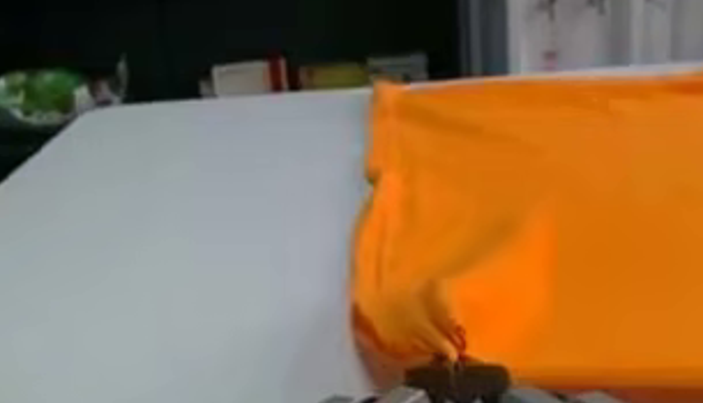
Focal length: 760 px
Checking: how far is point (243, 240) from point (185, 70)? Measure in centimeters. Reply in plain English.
My estimate is 160.7 centimetres.
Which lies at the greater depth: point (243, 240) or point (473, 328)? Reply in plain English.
Point (243, 240), I'd say.
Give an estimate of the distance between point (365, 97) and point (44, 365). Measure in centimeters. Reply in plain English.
I'd say 38.4 centimetres.
